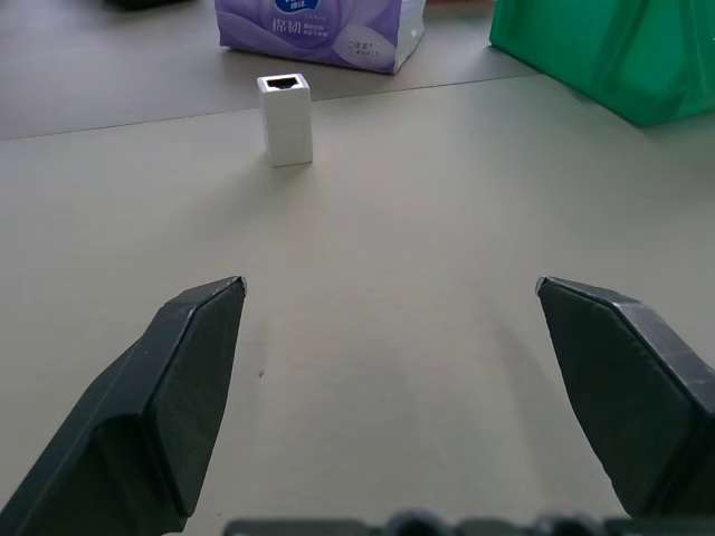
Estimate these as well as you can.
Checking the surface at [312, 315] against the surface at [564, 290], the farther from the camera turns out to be the surface at [312, 315].
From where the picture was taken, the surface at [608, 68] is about 0.250 m away.
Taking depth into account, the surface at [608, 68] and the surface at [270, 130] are 0.198 m apart.
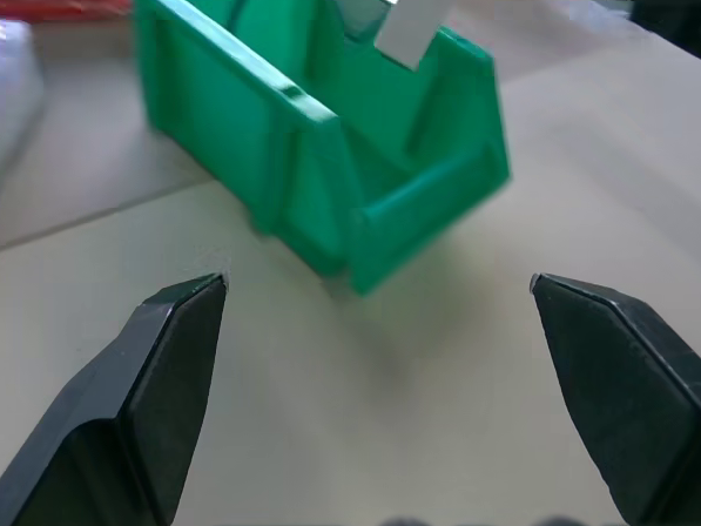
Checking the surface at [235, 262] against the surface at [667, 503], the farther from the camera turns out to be the surface at [235, 262].
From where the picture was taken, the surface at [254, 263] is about 0.207 m away.
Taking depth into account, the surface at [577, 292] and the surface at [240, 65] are 0.141 m apart.
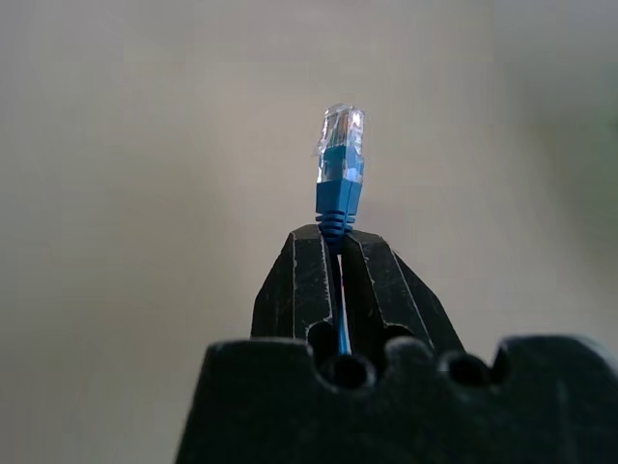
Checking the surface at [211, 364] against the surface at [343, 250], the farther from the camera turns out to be the surface at [343, 250].
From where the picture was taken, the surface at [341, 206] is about 0.097 m away.
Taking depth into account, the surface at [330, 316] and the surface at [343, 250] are 0.031 m apart.
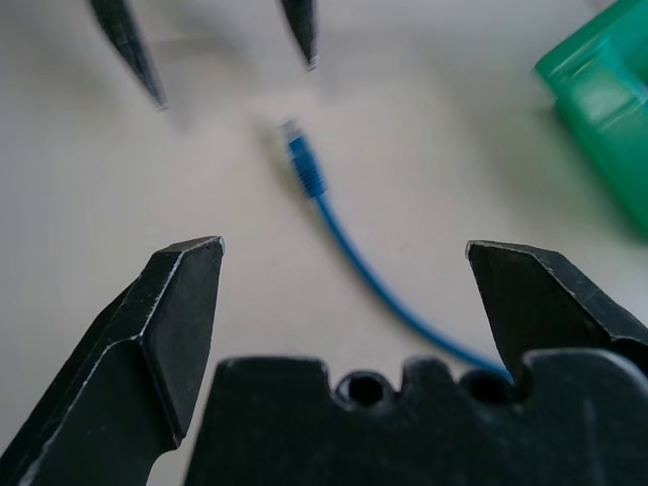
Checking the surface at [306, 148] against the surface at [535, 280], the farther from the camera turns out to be the surface at [306, 148].
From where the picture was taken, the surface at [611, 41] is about 0.212 m away.
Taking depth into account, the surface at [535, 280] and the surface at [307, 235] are 0.119 m apart.
